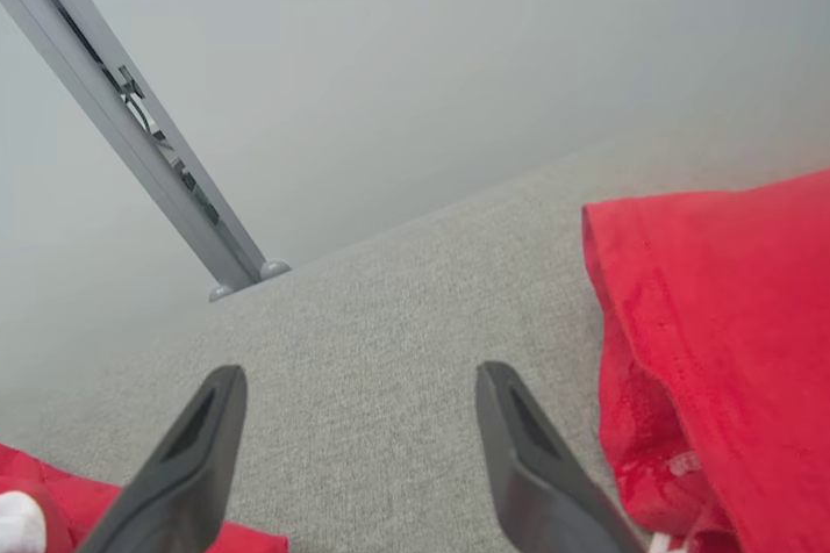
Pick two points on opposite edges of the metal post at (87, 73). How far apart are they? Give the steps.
Physical size ≈ 7.1 cm
Edge pixels: (68, 87), (122, 48)
Size in pixels = √((122 − 68)² + (87 − 48)²) = 67 px
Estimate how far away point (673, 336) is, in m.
0.153
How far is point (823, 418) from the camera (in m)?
0.124
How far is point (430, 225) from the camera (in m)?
0.365
